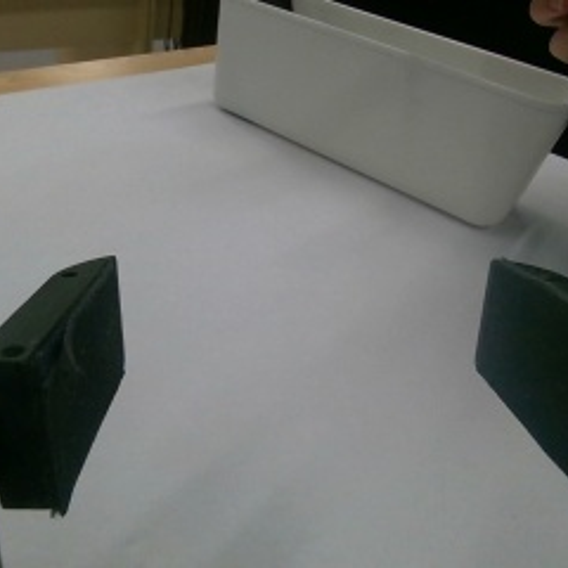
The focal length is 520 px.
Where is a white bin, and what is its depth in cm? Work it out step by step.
Pixel: (386, 107)
Endpoints: (219, 53), (543, 158)
Apparent size = √((543 - 219)² + (158 - 53)²) = 341 px
Real size ≈ 25.6 cm
Distance = focal length · real size / apparent size = 520 · 25.6 / 341 = 39.0 cm
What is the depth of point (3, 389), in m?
0.065
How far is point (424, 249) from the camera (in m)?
0.329
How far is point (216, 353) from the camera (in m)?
0.228
